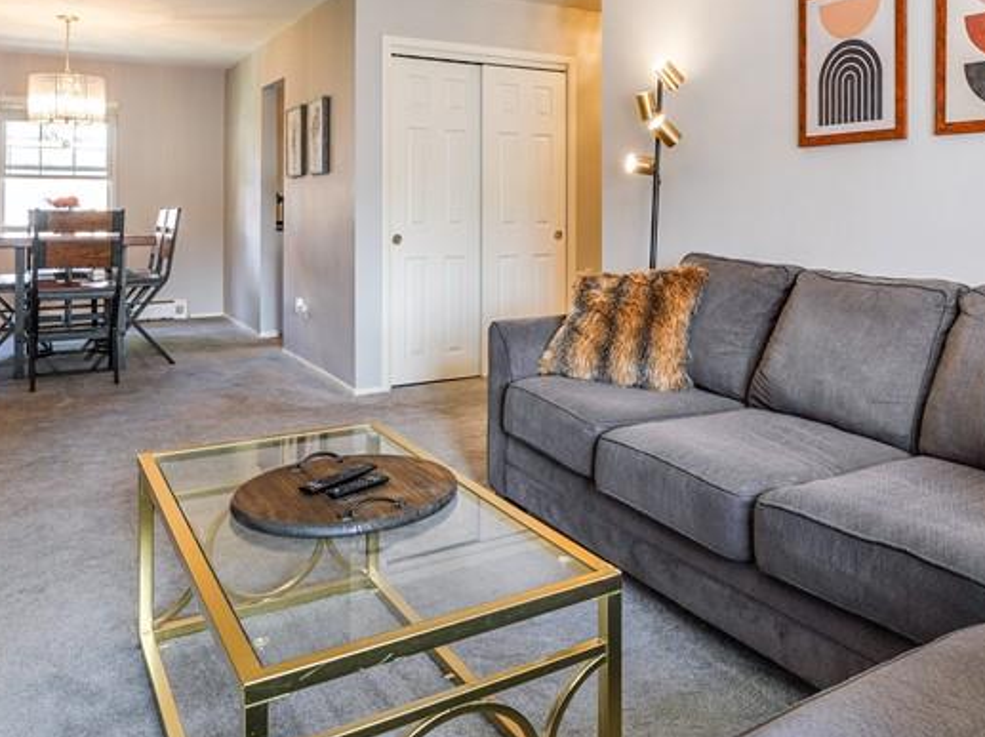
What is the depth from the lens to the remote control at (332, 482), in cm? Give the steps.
Edge pixels: (300, 492), (376, 467)
Physical size across the view ≈ 16.9 cm
Apparent size = √((376 − 300)² + (492 − 467)²) = 80 px
Focal length ≈ 890 px
Depth = focal length × physical size / apparent size = 890 × 16.9 / 80 = 188.0 cm
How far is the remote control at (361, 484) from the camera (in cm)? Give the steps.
Edge pixels: (327, 497), (387, 474)
Physical size across the view ≈ 13.7 cm
Apparent size = √((387 − 327)² + (497 − 474)²) = 64 px
Depth = focal length × physical size / apparent size = 890 × 13.7 / 64 = 190.5 cm
